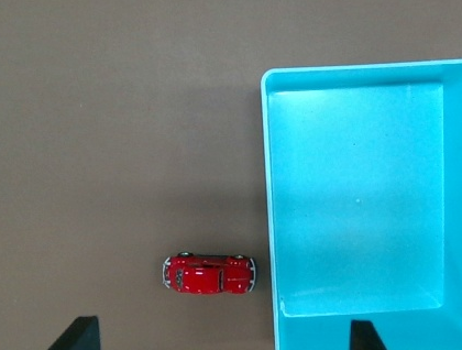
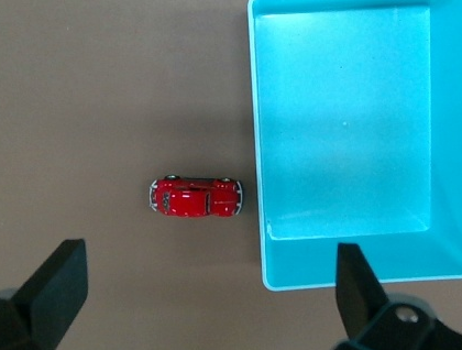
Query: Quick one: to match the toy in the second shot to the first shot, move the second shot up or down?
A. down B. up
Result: A. down
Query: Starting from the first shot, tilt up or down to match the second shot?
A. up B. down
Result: B. down
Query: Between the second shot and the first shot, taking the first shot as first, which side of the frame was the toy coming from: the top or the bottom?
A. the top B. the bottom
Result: B. the bottom
